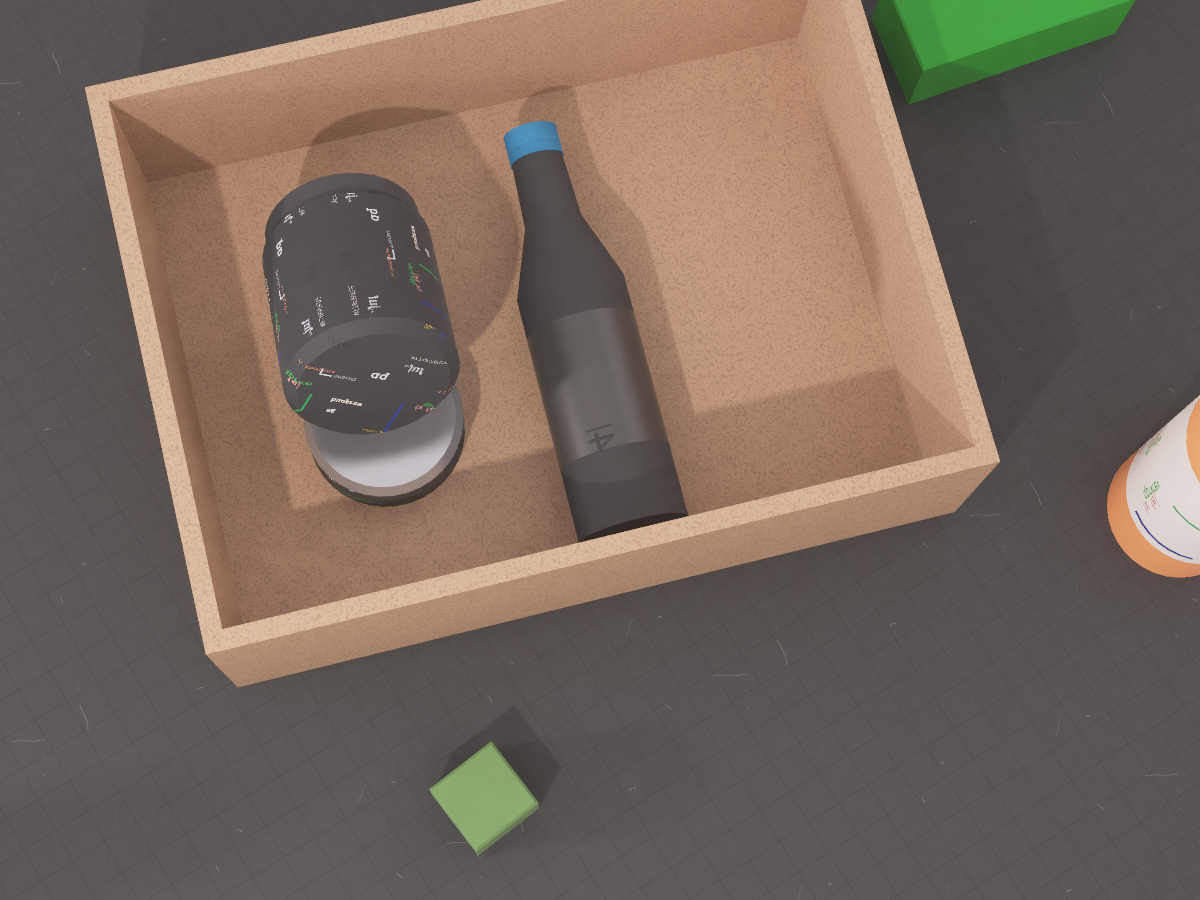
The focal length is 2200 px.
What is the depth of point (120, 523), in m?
1.192
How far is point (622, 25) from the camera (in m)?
1.191
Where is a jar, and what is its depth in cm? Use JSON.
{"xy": [357, 305], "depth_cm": 108.0}
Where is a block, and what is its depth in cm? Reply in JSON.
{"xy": [484, 798], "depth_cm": 112.3}
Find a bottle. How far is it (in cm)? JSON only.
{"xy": [587, 354], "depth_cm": 115.7}
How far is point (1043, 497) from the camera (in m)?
1.211
